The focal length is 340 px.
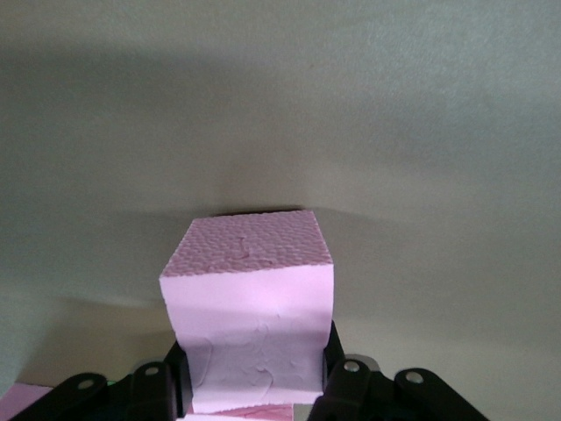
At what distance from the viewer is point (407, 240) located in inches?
7.40

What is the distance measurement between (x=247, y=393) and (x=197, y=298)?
0.05 m

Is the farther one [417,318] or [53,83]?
[417,318]

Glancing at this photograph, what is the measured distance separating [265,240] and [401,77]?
9.7 cm

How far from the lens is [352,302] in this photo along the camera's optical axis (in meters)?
0.20

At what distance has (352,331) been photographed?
0.699 ft

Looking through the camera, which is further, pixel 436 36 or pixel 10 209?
pixel 10 209

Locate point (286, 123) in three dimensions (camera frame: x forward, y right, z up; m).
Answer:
(0.162, 0.002, 0.042)

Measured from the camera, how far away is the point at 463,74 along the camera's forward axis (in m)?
0.15

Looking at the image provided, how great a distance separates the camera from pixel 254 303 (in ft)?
0.40

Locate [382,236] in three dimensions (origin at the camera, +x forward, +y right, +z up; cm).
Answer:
(18.7, 5.5, -1.3)

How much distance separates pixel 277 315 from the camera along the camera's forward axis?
12.3 centimetres

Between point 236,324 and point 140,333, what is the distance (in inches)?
4.68

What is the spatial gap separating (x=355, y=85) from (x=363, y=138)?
25mm

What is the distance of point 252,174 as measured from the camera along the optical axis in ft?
0.56

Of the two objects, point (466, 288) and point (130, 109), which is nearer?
point (130, 109)

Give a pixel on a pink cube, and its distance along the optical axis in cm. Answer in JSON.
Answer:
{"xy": [249, 308], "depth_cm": 12.1}

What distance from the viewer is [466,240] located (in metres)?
0.19
